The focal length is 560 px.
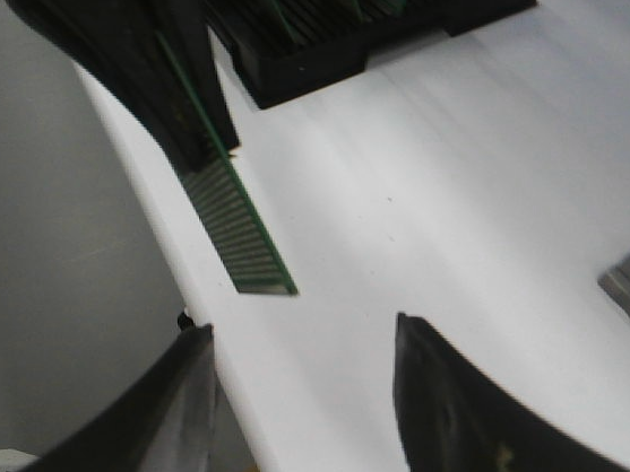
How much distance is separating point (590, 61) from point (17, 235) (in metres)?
1.087

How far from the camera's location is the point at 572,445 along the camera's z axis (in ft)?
0.237

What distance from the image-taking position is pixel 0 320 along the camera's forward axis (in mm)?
1041

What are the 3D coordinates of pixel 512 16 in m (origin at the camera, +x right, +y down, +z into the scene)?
(0.170, -0.190, 0.482)

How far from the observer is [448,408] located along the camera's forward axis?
8.4cm

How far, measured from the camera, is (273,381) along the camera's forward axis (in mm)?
302

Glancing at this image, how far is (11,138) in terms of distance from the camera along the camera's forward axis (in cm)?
127.5

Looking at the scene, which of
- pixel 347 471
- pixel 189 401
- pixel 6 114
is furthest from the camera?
pixel 6 114

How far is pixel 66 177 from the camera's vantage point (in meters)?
1.215

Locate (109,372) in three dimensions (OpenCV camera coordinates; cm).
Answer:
(-36.5, 24.1, 99.3)

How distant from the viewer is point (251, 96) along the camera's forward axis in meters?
0.423

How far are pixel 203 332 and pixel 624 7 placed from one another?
527 millimetres

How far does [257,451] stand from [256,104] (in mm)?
249

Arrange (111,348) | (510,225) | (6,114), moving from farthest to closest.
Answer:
(6,114) > (111,348) > (510,225)

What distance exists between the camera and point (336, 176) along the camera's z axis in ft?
1.255

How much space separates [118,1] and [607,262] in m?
0.319

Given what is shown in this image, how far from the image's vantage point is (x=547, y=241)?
1.167 feet

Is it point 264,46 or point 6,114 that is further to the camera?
point 6,114

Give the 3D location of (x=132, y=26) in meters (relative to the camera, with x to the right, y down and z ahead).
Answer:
(-0.046, -0.053, 0.139)

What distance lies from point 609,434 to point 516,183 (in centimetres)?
16.2

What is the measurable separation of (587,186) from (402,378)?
1.061 ft

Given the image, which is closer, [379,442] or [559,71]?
[379,442]

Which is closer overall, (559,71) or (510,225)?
(510,225)
